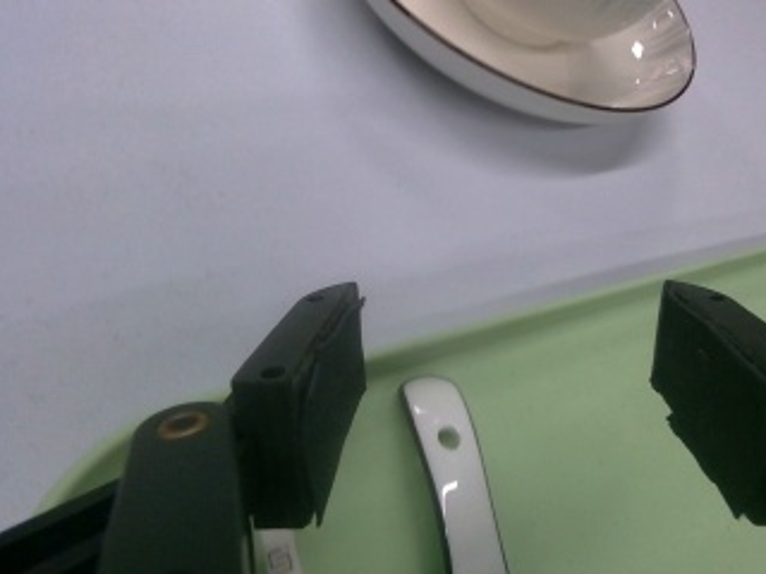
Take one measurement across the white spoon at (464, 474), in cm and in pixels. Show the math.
Real size ≈ 1.4 cm
Endpoints: (431, 483), (484, 469)
Size in pixels = sqrt((484 - 431)^2 + (483 - 469)^2) = 55 px
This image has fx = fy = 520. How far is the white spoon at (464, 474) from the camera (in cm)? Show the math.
Depth = focal length * real size / size in pixels = 520 * 1.4 / 55 = 13.2 cm
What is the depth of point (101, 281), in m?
0.131
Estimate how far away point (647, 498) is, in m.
0.156
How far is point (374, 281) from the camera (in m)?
0.161
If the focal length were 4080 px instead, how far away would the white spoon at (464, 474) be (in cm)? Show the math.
Depth = focal length * real size / size in pixels = 4080 * 1.4 / 55 = 103.9 cm
